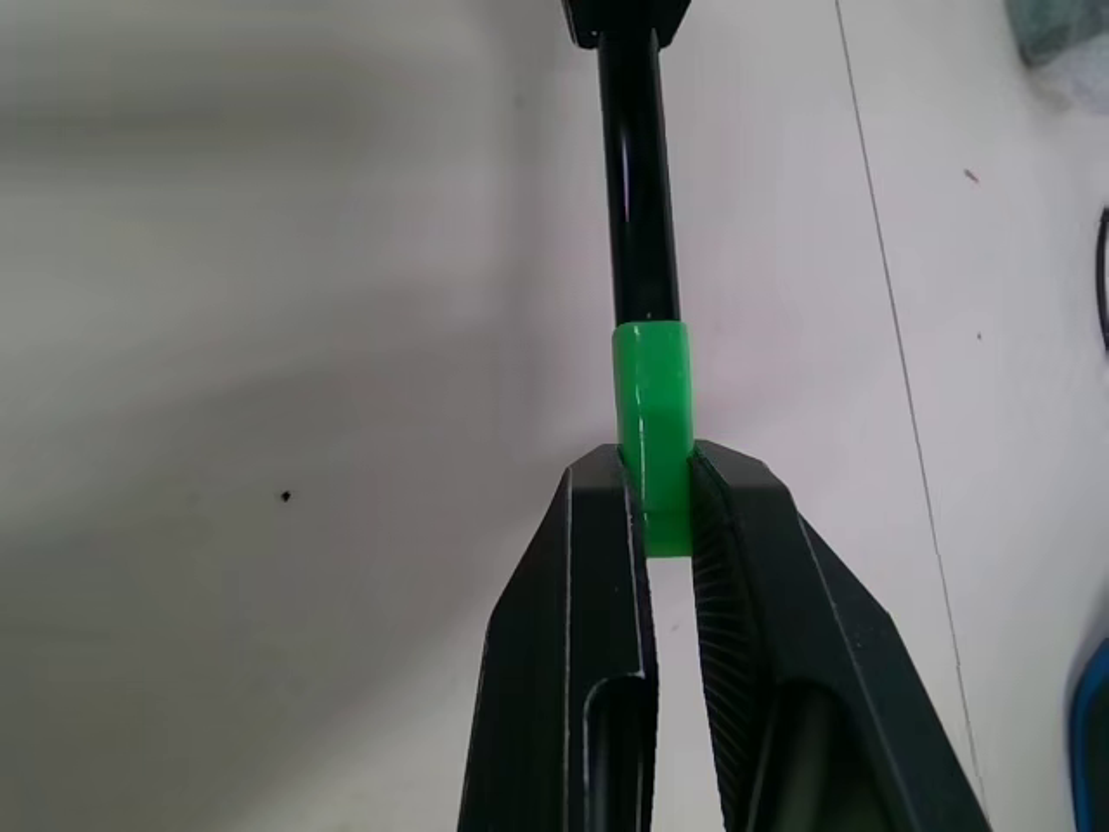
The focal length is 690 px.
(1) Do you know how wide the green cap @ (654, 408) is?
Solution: Around 1.0 cm across.
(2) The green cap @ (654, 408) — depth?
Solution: The green cap @ (654, 408) sits about 9.6 cm away.
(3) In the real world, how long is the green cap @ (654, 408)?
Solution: around 3.3 cm
